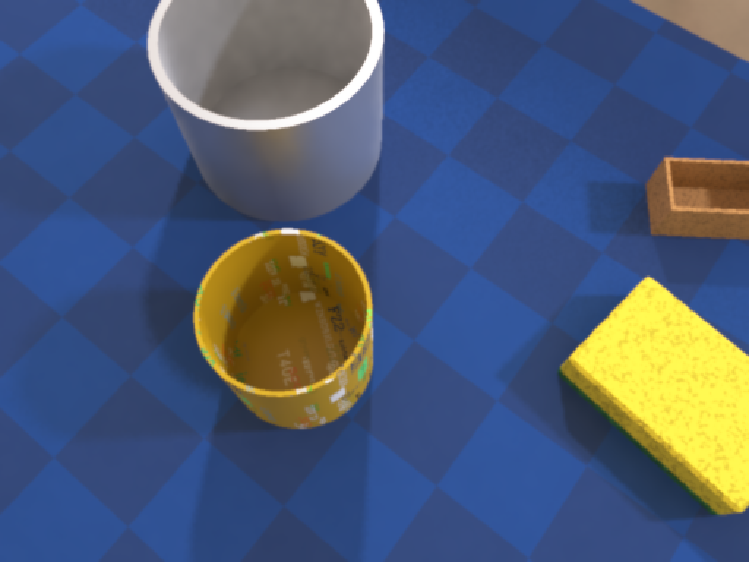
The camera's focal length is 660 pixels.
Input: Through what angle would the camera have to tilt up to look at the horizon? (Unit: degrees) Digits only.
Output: 67
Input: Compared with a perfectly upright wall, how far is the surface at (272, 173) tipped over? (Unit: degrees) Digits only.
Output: 0
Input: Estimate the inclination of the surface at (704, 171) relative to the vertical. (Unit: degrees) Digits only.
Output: 0
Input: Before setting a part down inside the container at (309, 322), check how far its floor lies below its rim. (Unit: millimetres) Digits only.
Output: 72
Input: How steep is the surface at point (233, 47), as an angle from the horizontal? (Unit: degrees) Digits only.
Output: 90
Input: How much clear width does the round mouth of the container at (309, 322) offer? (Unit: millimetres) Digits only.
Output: 73
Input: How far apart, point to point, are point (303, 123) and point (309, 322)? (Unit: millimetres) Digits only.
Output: 110
